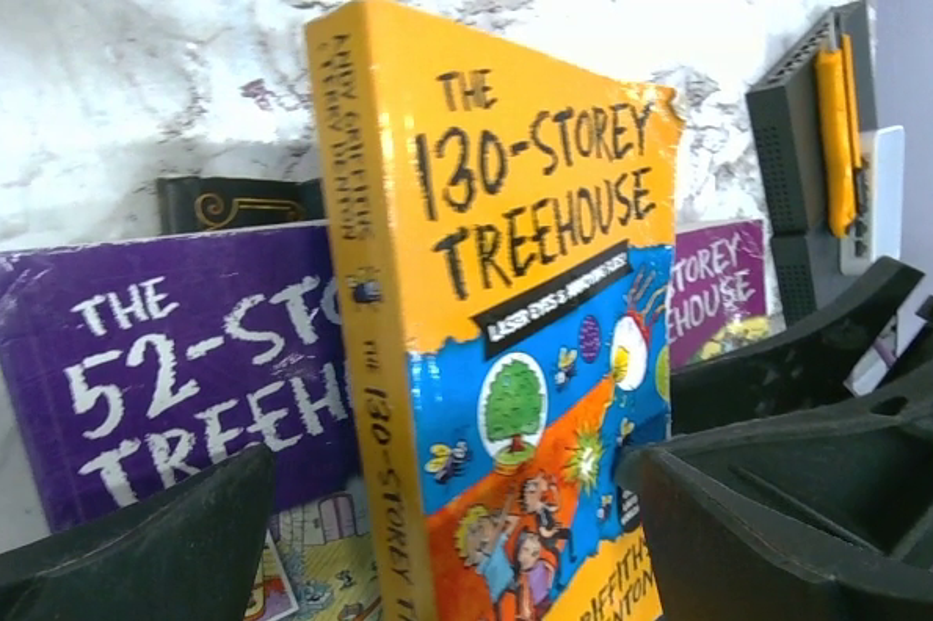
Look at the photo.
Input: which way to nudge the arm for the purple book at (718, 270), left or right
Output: right
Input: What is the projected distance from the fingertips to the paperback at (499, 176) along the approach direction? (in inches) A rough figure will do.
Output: 2 in
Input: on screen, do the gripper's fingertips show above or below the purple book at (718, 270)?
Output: below
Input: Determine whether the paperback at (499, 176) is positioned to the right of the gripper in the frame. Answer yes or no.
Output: yes
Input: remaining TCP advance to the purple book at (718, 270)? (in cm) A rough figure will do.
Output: 17 cm
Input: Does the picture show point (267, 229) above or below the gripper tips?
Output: above
